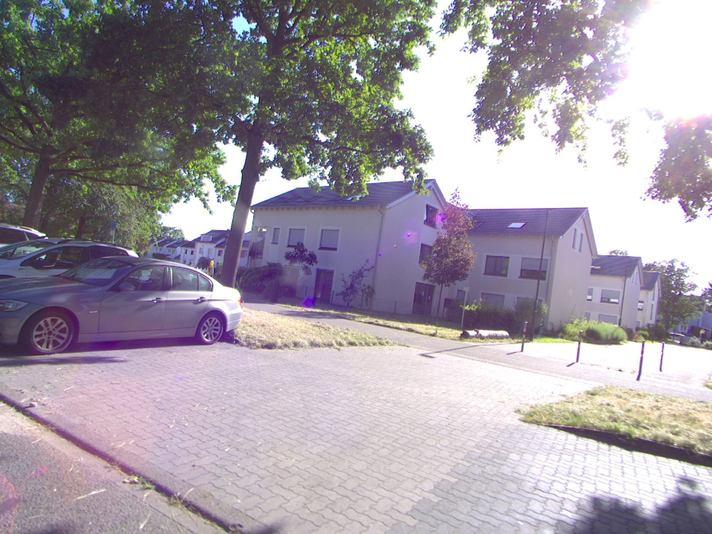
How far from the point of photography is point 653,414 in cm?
669

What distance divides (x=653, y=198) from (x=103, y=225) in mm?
39768

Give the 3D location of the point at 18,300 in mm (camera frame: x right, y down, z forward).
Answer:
(-4349, 412, 5536)

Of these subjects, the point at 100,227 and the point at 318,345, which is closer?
the point at 318,345

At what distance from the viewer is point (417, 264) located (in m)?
32.6

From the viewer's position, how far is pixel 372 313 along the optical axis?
83.5ft

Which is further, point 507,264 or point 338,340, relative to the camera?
point 507,264

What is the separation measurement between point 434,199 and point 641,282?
40.1 metres

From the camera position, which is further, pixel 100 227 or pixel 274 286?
pixel 100 227

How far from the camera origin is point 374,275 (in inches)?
1149

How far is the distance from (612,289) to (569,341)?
31.6 meters

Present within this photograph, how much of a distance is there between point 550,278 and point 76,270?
3035 centimetres

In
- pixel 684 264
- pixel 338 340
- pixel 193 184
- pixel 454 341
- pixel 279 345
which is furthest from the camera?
pixel 684 264

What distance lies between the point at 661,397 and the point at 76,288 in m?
10.6

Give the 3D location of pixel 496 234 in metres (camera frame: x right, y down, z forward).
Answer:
(10.71, -2.41, 34.00)

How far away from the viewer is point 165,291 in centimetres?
730

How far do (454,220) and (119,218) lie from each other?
26490 millimetres

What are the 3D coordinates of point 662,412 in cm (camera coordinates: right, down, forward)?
(474, 216, 686)

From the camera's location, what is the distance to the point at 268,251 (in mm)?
37028

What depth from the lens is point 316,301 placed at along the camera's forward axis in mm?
29341

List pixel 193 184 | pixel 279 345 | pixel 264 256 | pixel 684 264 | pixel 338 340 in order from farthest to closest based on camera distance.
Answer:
pixel 684 264 > pixel 264 256 > pixel 193 184 > pixel 338 340 > pixel 279 345

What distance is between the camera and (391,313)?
90.4 ft

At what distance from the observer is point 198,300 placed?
7854mm
